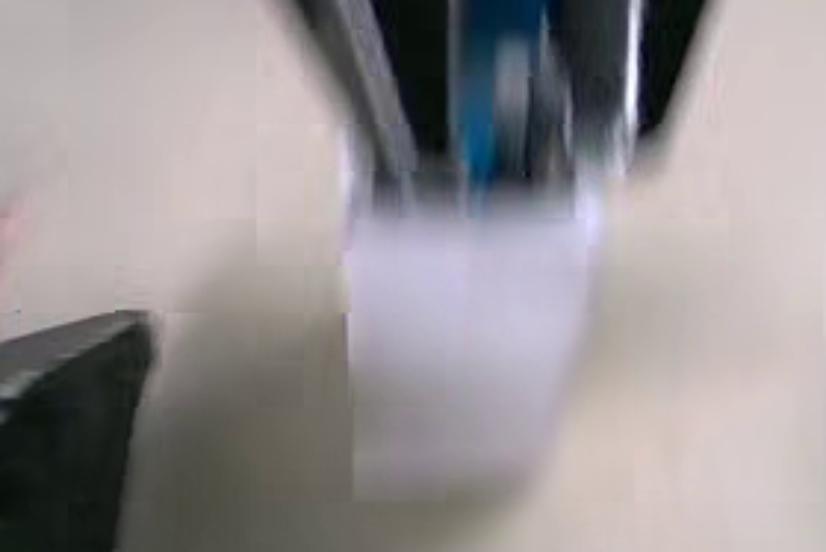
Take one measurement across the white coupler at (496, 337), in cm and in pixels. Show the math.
True size ≈ 1.8 cm
Edge pixels: (347, 341), (586, 335)
Size in pixels = √((586 - 347)² + (341 - 335)²) = 239 px
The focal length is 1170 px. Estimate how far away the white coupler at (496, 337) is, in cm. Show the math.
Depth = focal length · true size / size in pixels = 1170 · 1.8 / 239 = 8.8 cm
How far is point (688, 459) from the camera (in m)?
0.098
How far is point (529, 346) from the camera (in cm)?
8.8
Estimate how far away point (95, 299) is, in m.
0.108
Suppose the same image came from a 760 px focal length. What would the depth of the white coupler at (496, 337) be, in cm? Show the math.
Depth = focal length · true size / size in pixels = 760 · 1.8 / 239 = 5.7 cm
